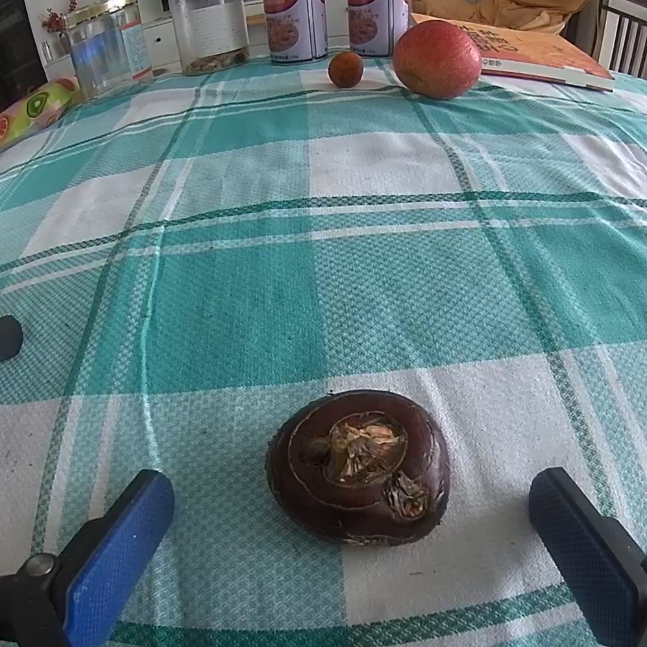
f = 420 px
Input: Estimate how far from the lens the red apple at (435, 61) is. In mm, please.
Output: 244
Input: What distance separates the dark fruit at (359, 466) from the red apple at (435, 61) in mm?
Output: 283
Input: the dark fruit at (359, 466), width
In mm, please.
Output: 45
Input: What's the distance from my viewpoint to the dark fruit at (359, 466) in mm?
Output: 94
